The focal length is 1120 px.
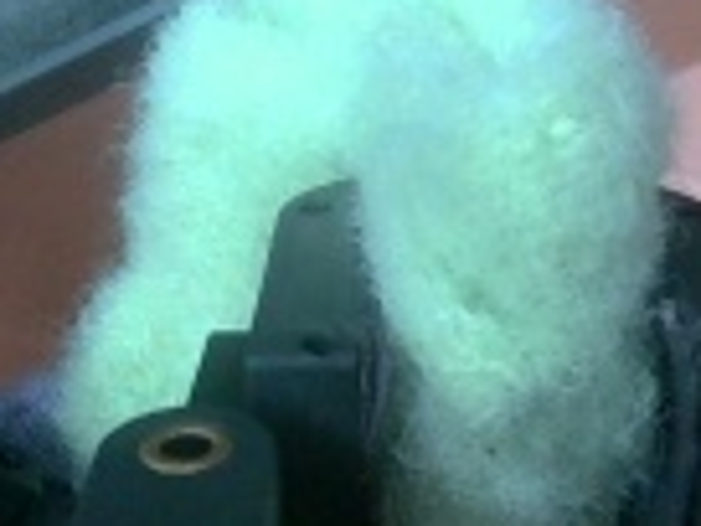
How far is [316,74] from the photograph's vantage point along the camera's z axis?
0.088 meters

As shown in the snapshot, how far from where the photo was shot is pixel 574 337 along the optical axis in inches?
3.11

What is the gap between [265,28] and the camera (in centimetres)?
9.0

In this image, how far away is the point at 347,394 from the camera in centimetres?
7.2

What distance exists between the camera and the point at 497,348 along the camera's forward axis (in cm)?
7.8

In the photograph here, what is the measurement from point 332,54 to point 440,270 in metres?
0.020

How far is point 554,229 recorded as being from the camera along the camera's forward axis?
7.7 centimetres

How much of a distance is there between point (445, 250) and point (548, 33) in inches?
0.70

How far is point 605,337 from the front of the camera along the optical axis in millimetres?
80

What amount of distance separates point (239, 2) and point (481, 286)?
33mm

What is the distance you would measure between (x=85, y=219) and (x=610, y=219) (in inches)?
6.91

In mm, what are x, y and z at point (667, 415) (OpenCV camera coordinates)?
(23, 11, 81)

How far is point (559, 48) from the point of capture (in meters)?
0.080

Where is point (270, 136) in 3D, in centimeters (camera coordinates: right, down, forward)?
(-0.6, -1.0, 9.0)

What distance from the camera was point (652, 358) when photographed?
0.271 ft

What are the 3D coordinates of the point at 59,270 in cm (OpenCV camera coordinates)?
(-6.3, 0.1, 24.5)
